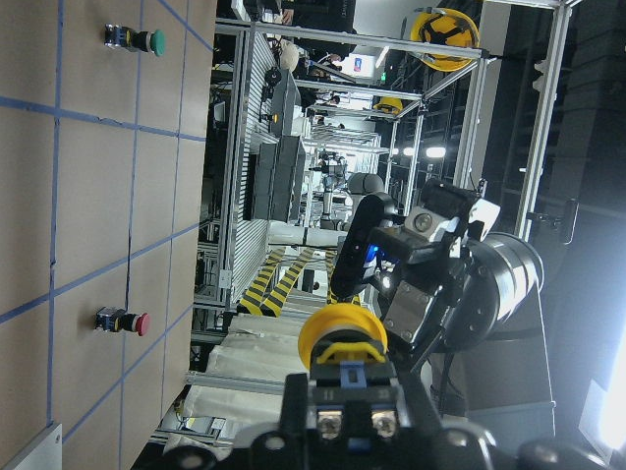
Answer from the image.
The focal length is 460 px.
Is the surface at (159, 327) nearer the camera than the surface at (58, 444), or is it the reverse? Answer: the surface at (58, 444)
